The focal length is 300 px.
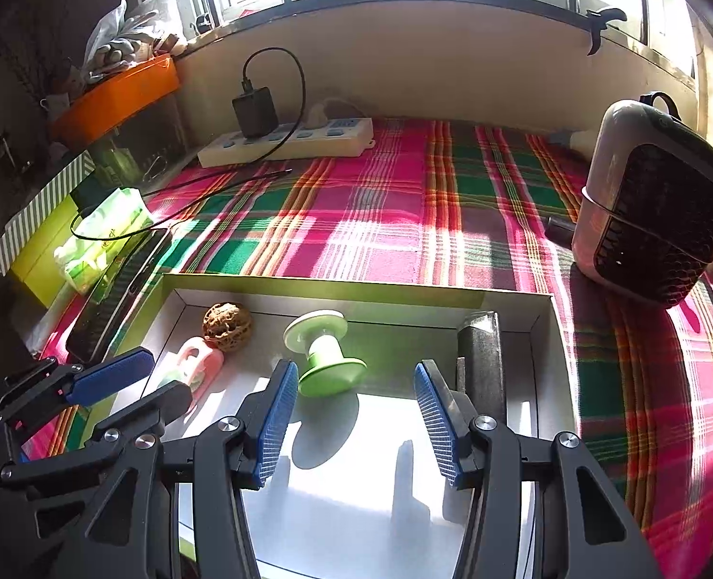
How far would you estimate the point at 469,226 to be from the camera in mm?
217

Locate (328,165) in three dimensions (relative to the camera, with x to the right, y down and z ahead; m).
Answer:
(-0.032, -0.140, 0.309)

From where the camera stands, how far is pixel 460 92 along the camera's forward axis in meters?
0.338

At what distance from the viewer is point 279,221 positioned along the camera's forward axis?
248mm

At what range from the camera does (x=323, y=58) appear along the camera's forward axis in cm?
34.0

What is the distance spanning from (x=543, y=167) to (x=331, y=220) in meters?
0.260

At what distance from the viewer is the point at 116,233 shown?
251 millimetres

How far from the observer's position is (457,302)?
141 mm

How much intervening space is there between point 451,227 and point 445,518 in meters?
0.197

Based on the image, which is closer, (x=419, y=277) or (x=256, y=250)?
(x=419, y=277)

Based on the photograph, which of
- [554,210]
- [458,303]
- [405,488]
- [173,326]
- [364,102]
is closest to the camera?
[405,488]

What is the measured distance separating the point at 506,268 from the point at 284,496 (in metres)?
0.194

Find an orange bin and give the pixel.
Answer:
[116, 99]

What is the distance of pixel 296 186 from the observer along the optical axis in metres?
0.283

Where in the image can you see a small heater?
[652,202]

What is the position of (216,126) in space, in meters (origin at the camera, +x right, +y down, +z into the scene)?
(-0.267, -0.314, 0.456)

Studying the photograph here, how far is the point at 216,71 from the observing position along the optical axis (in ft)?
1.216

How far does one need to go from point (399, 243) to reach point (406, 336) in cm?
8.0

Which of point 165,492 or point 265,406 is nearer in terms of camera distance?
point 165,492
